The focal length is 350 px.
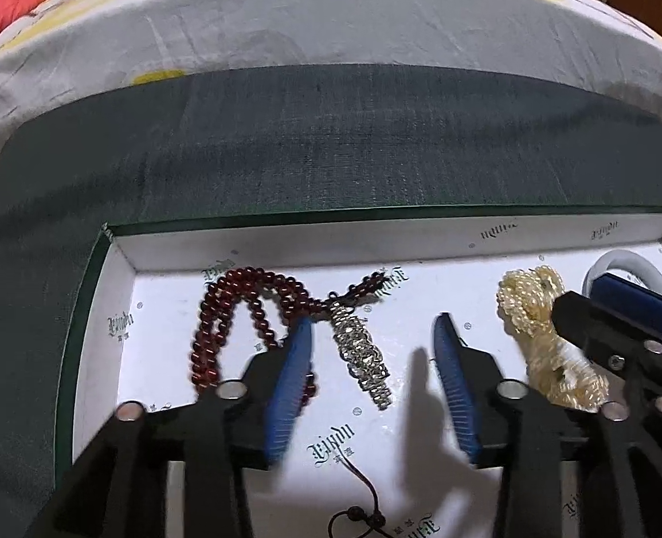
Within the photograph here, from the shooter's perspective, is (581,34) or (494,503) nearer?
(494,503)

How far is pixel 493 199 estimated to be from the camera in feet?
0.650

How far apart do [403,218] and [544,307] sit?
2.93 inches

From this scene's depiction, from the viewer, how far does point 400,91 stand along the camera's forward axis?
25.4 centimetres

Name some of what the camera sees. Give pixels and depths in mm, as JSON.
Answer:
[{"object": "rhinestone brooch", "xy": [361, 353], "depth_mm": 136}, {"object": "dark cloth-covered bench", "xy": [316, 164], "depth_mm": 212}]

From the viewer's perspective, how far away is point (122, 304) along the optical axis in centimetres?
14.2

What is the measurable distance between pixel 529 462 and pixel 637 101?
0.477 m

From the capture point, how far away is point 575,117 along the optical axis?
24.9 centimetres

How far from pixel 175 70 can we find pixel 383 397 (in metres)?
0.347

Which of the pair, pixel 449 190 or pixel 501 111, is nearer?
pixel 449 190

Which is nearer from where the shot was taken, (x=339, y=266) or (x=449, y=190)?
(x=339, y=266)

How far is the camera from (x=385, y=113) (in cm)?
23.9

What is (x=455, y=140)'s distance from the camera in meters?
0.224

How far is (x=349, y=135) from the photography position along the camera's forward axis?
0.225 m

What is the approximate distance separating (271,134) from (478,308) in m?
0.174

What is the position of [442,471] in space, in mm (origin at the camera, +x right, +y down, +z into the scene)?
(39, 77, 111)

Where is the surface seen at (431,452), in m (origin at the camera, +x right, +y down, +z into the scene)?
(0.035, 0.069, 0.116)

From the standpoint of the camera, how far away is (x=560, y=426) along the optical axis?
0.193ft
